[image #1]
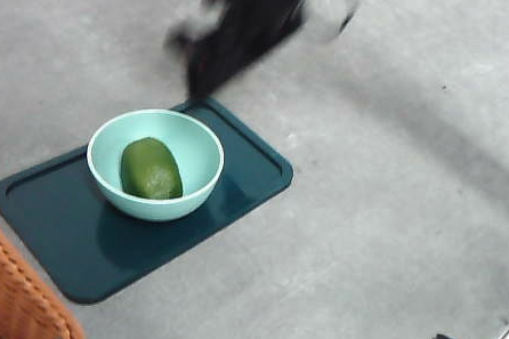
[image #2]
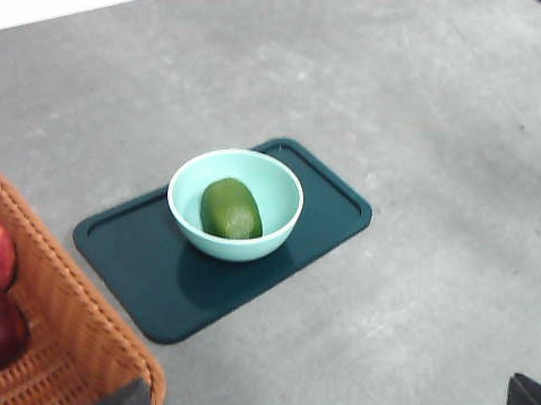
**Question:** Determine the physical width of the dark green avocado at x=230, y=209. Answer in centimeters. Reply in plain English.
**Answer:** Just about 5.3cm.

